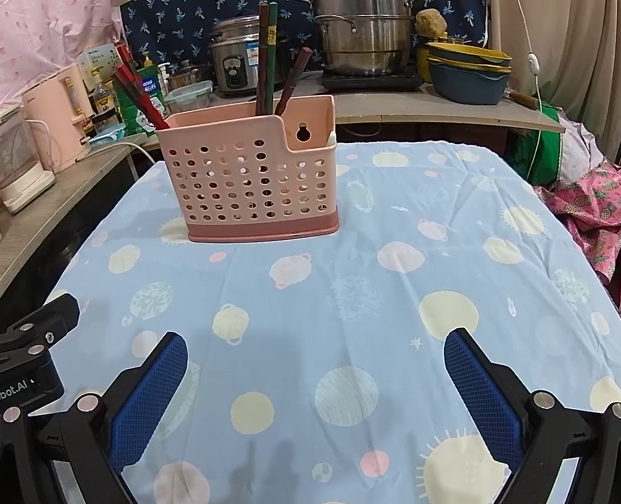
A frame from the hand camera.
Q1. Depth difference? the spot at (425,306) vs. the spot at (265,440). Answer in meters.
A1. About 0.072 metres.

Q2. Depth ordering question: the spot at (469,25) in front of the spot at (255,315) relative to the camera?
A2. No.

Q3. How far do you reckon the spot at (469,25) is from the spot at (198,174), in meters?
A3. About 1.080 metres.

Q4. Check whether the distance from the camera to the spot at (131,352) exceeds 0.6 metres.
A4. No.

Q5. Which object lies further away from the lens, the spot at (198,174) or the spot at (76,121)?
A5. The spot at (76,121).

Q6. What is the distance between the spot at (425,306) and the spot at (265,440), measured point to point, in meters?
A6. About 0.175 metres.

